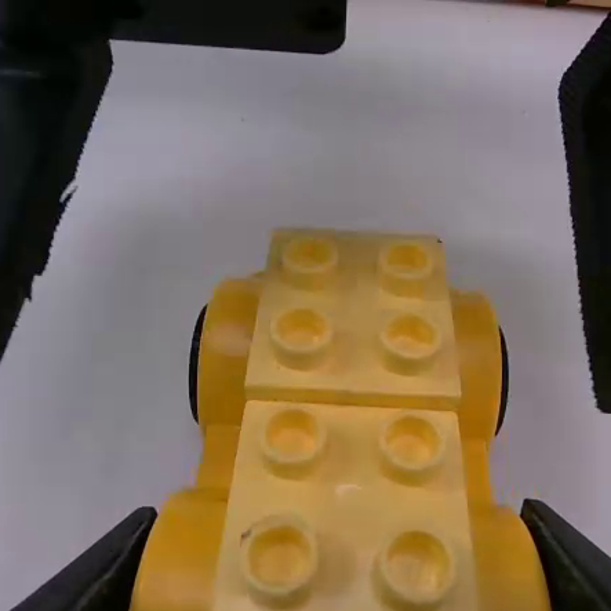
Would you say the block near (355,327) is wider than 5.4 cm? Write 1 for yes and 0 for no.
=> 0
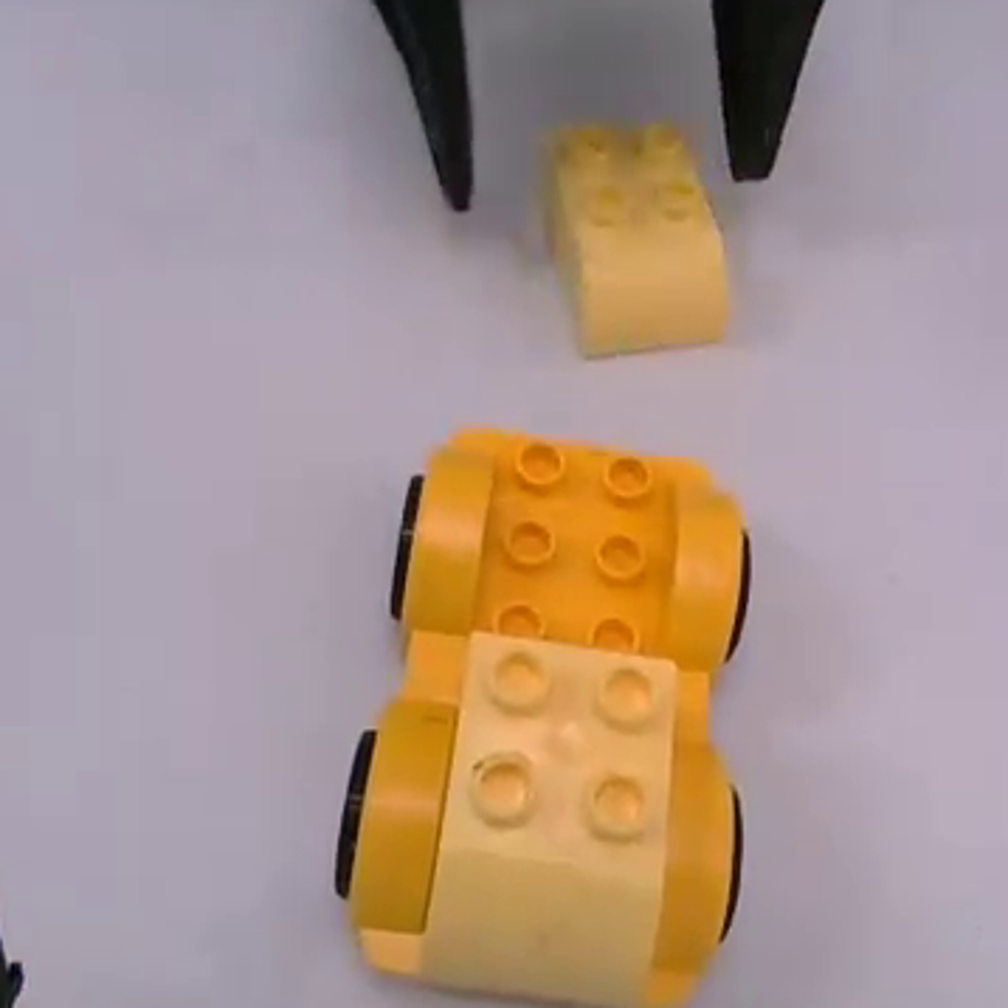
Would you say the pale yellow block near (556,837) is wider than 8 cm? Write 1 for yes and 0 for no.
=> 0
